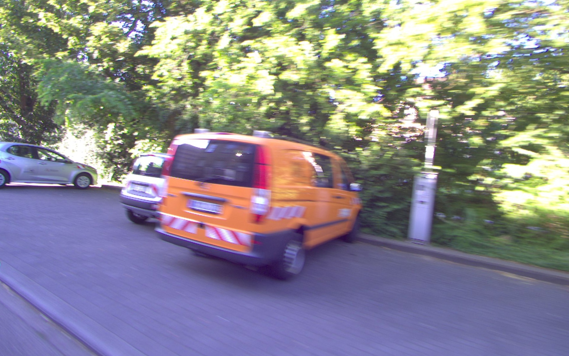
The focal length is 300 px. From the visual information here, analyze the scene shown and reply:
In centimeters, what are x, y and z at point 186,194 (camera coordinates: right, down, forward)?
(-130, 21, 407)

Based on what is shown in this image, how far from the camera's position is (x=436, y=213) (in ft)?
29.0

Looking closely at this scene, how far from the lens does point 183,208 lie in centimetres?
405

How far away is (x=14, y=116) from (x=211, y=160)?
2189cm

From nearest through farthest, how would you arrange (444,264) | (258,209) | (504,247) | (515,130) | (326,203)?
(258,209) < (326,203) < (444,264) < (504,247) < (515,130)

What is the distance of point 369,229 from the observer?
26.3 feet

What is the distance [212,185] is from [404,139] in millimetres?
6645

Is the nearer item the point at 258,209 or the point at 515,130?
the point at 258,209

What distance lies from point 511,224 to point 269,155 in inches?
274

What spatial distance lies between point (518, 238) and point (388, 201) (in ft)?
9.95

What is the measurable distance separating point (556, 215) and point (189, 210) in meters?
7.52

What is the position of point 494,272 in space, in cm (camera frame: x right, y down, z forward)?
(405, 175, 582)

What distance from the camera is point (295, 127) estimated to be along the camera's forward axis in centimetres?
857

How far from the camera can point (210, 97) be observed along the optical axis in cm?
672

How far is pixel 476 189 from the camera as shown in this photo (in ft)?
27.3

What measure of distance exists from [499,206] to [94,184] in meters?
14.2

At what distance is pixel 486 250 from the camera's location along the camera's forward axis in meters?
6.72

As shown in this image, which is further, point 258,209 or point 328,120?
point 328,120

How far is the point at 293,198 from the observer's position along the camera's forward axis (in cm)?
406

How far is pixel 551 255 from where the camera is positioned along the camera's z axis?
21.1ft

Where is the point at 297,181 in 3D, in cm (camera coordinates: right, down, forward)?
(18, 5, 427)

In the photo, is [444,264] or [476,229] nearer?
[444,264]

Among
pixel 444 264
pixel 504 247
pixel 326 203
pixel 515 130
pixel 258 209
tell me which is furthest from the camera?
pixel 515 130
